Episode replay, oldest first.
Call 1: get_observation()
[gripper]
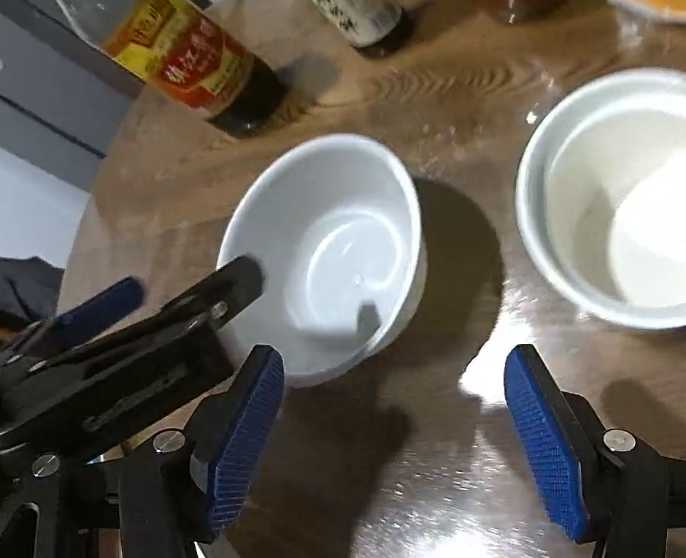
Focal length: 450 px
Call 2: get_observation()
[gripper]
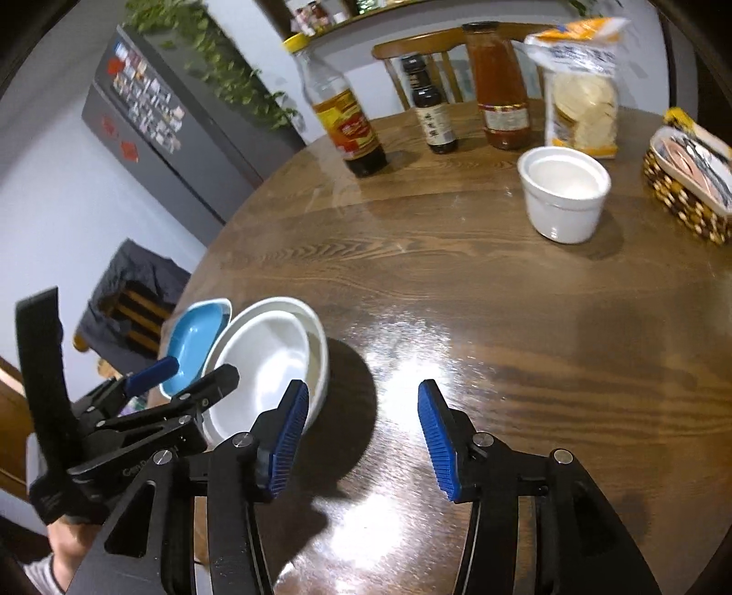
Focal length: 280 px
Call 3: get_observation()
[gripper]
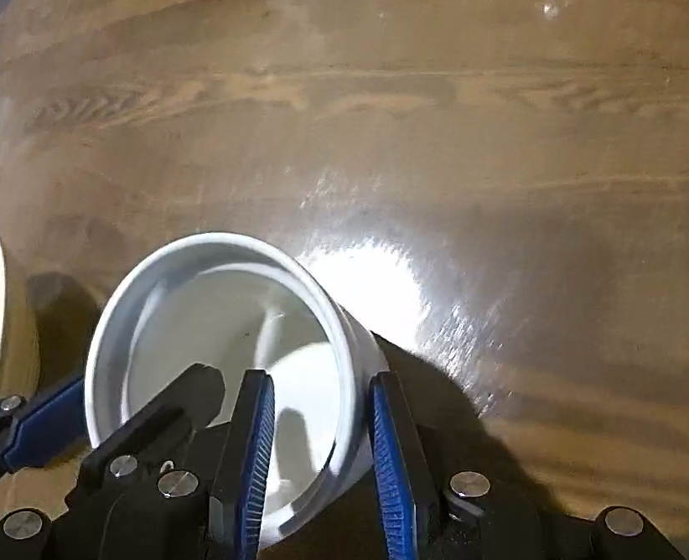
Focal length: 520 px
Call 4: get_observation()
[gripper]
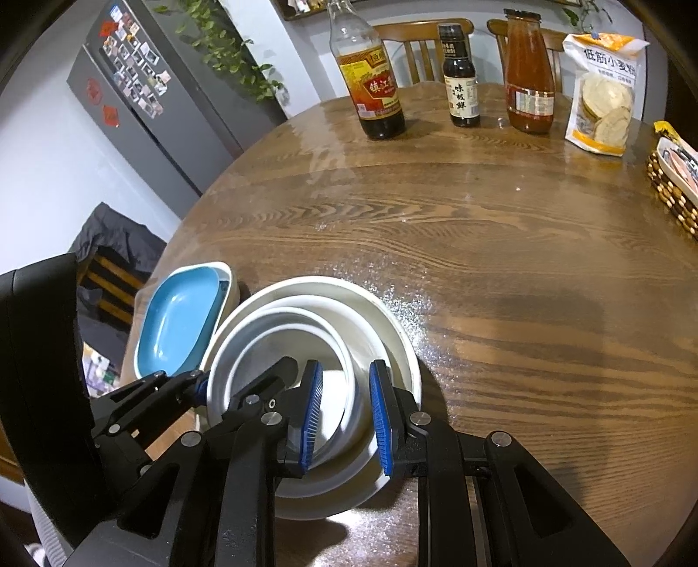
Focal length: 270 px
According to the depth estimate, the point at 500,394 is 0.146m from the camera.
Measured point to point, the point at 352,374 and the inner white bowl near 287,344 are 0.058m apart.
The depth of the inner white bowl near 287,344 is 0.152m.
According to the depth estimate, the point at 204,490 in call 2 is 0.063m from the camera.
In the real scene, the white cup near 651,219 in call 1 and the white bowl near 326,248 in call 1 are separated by 0.164m, point to point.
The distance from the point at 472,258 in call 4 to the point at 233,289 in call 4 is 0.213m.
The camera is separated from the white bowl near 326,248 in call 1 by 0.246m.
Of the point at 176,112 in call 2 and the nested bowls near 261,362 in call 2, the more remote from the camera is the point at 176,112 in call 2.
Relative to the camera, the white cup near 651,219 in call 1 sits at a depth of 0.150m.
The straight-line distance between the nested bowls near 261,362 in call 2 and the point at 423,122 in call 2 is 0.363m.
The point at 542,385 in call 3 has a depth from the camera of 0.158m.
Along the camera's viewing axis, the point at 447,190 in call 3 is 0.192m out.
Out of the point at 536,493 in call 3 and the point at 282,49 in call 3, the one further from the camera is the point at 282,49 in call 3.
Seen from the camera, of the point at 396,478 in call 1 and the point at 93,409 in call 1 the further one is the point at 396,478 in call 1.
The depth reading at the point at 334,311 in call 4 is 0.143m.
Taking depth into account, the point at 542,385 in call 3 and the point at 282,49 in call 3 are 0.205m apart.
